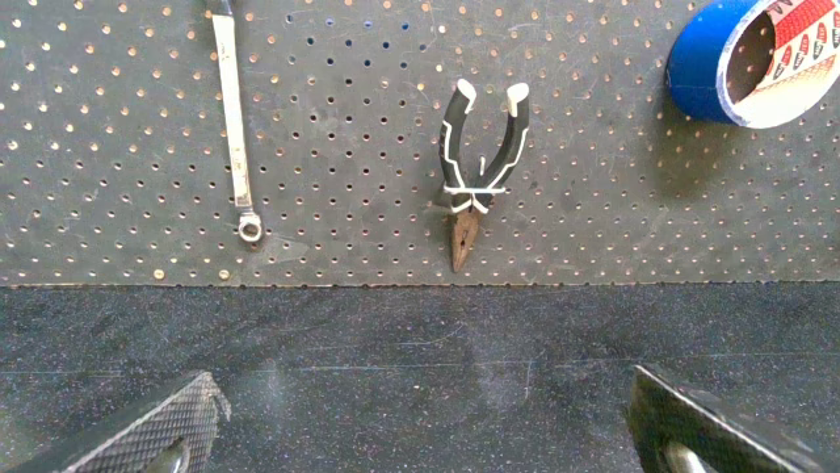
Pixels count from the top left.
**How far to the left or right of where the gripper is pointing is the pegboard @ (654,196) (cm)? Return JSON. Count left as positive.**
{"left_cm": -19.5}

**Calculate the gripper-frame translation, excluding approach, that aligns the gripper with the tape roll @ (754,67). (Unit: cm) Return JSON. Count left and down as positive.**
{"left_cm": -24.3, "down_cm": -4.6}

**Find: distance between gripper tips and the wrench @ (255,222). (Unit: cm) Return JSON.**
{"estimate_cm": 27.4}

